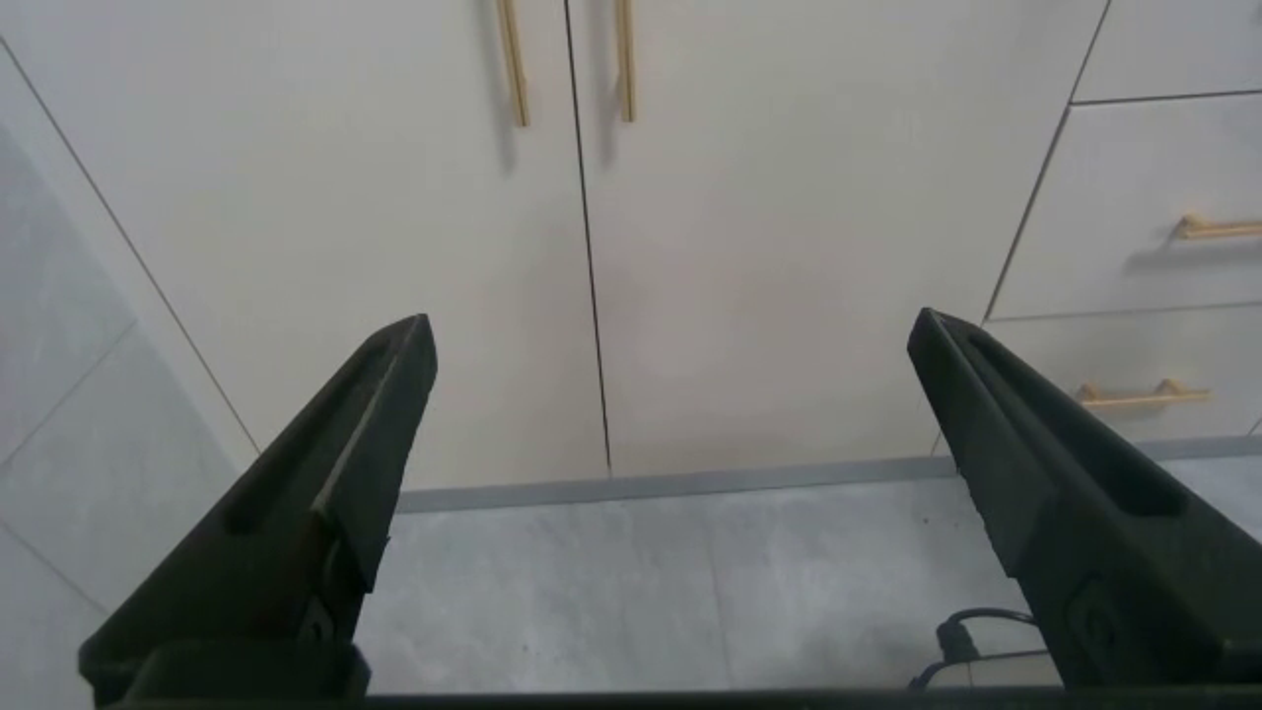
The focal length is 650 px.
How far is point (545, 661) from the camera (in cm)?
75.5
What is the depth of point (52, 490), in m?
0.531
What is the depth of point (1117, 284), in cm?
67.4
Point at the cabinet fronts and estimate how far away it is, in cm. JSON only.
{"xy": [789, 237], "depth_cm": 60.7}
